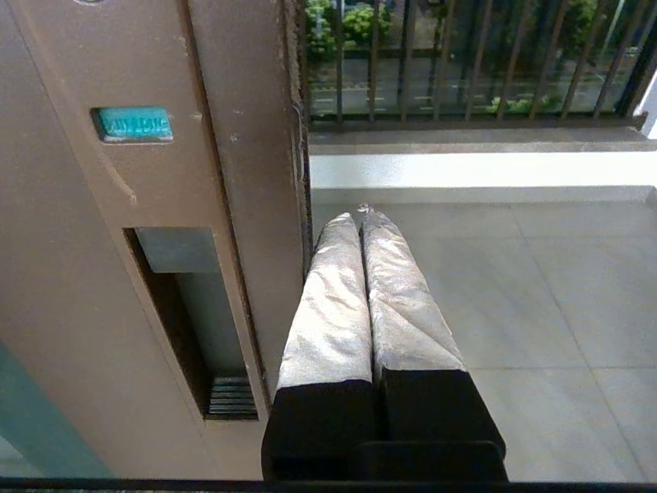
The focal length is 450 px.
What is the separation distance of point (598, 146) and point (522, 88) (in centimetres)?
37.1

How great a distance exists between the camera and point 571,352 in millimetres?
1303

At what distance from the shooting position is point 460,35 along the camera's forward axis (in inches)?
65.63

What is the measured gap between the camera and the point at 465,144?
5.764ft

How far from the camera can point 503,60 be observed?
1.722 metres

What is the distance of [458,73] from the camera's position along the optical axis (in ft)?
5.781

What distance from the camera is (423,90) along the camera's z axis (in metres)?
1.808

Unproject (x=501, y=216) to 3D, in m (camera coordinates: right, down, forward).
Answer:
(0.670, -0.118, 1.725)

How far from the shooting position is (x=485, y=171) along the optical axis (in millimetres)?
1804

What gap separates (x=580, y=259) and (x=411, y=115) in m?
0.854

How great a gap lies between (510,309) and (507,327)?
0.252 ft

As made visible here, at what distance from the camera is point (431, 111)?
1.853 metres

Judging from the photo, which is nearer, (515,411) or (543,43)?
(515,411)

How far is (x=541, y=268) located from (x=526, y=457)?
678mm

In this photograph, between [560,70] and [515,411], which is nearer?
[515,411]

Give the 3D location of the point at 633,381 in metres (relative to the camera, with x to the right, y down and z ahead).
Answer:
(0.852, 0.376, 1.234)
